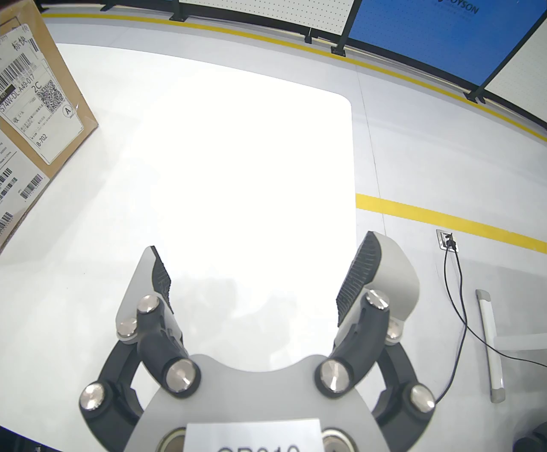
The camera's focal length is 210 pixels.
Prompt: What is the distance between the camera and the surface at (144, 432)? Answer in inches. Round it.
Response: around 2 in

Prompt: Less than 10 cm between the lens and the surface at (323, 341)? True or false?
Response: false

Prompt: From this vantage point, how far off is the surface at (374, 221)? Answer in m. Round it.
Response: around 1.03 m

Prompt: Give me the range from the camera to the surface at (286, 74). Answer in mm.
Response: around 1576 mm

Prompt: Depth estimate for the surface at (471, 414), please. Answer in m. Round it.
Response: around 0.67 m

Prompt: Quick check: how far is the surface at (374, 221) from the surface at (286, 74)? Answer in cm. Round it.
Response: around 136 cm

